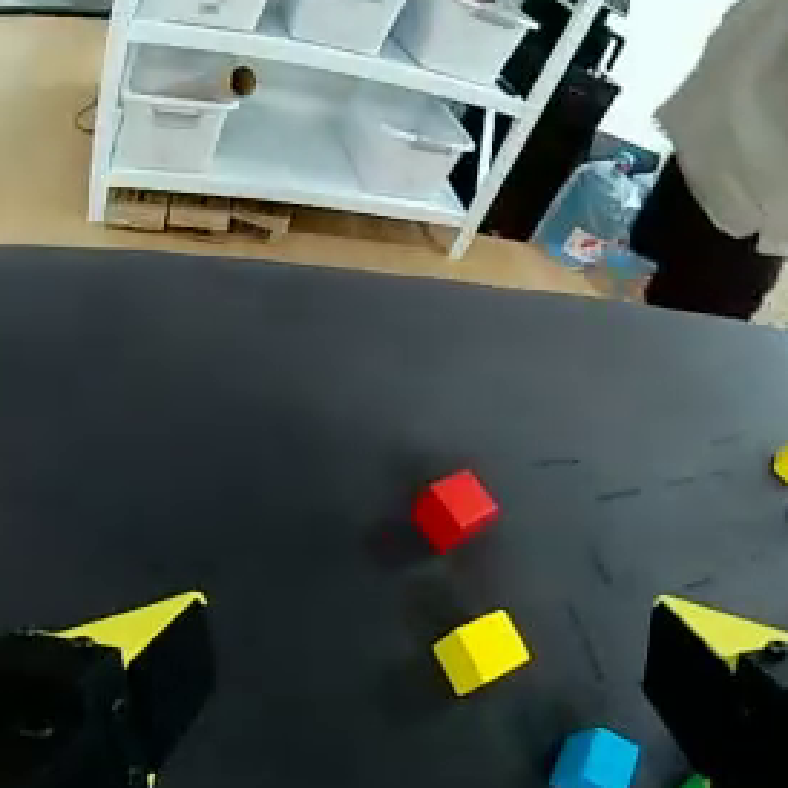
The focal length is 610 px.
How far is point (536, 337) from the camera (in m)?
0.507
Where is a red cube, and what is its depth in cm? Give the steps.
Position in the image: (452, 507)
Opposite edges: (421, 530), (483, 489)
Size in pixels = √((483 − 421)² + (530 − 489)²) = 74 px
Actual size ≈ 4.1 cm
Distance from the camera = focal length × actual size / size in pixels = 610 × 4.1 / 74 = 33.8 cm
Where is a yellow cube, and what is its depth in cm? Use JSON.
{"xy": [478, 651], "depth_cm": 26.6}
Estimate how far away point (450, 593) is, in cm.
31.6
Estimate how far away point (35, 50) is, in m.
1.882
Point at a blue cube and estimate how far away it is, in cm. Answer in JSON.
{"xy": [593, 766], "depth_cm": 24.2}
